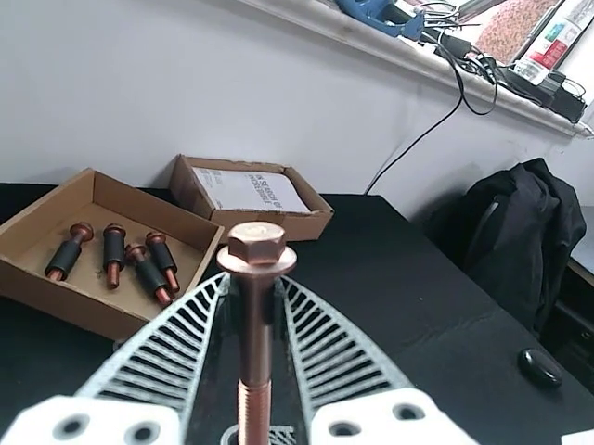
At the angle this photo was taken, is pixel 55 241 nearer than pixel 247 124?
Yes

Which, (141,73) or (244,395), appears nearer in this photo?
(244,395)

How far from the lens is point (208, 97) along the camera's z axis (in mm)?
558

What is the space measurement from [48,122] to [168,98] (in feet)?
0.450

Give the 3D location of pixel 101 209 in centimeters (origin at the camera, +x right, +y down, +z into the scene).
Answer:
(-22.7, -1.1, 50.8)

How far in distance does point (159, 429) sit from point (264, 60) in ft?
1.807

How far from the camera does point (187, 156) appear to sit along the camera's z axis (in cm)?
59.7

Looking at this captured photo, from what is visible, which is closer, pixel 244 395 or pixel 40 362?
pixel 244 395

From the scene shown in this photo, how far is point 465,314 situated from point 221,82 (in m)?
0.540

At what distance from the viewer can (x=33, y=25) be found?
399mm

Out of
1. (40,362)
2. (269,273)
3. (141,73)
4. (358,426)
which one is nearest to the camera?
(358,426)

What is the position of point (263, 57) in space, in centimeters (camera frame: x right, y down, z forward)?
(-3.6, -21.5, 56.1)

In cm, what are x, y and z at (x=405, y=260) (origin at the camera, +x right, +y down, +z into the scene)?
(21.2, 7.9, 77.6)

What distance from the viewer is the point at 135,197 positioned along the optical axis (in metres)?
0.504

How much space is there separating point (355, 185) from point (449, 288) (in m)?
0.271

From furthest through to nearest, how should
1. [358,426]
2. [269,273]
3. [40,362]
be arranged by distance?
1. [40,362]
2. [269,273]
3. [358,426]

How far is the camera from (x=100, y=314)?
355mm

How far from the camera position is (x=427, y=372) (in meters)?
0.530

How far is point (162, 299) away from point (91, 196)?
17.3cm

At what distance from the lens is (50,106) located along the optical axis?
46.0 cm

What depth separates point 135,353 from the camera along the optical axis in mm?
94

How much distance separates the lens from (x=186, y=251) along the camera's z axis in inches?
20.14

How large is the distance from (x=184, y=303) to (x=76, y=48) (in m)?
0.423
